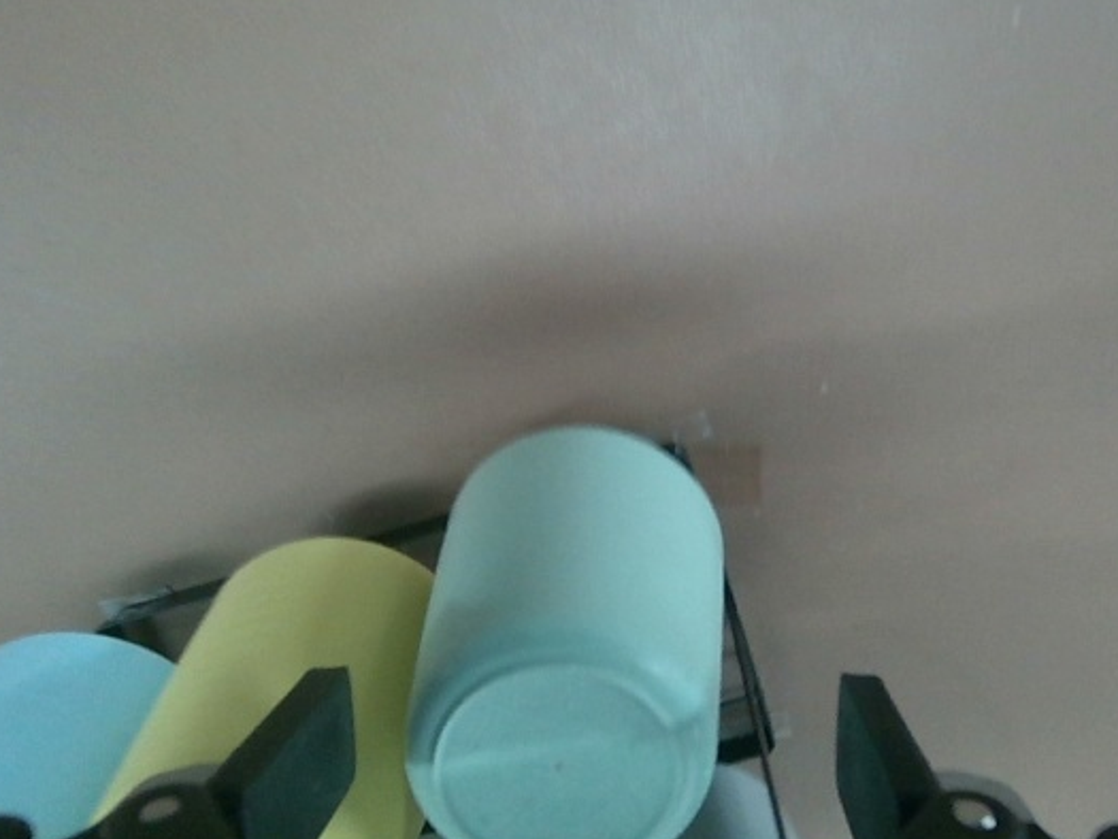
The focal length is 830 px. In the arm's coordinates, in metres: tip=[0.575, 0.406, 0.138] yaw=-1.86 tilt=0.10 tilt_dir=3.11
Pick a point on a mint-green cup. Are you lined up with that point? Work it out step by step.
Mint-green cup: at (571, 676)
Going straight down, the gripper lands at: (602, 692)
Offset right in the image ≈ -0.005 m
Offset up in the image ≈ 0.008 m
Image right, in the arm's axes = (cos(yaw), sin(yaw)) = (cos(-1.86), sin(-1.86)) = (-0.285, -0.958)
Image up, in the arm's axes = (-sin(yaw), cos(yaw)) = (0.958, -0.285)
Move = offset right × image right + offset up × image up = -0.005 × (-0.285, -0.958) + 0.008 × (0.958, -0.285) = (0.009, 0.003) m
Goal = tip + move = (0.575, 0.406) + (0.009, 0.003) = (0.584, 0.409) m
Distance to move = √(0.009² + 0.003²) = 0.009 m
Lined up (within 0.02 m)? 0.009 < 0.02, so yes
